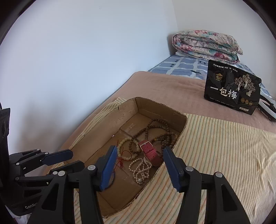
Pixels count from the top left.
In camera coordinates, the shallow cardboard box @ (127, 113) has a depth of twelve inches.
Point (59, 84) appears at a camera distance of eleven inches.
Relative to the camera, the red-strapped watch @ (150, 151) sits at a depth of seven inches.
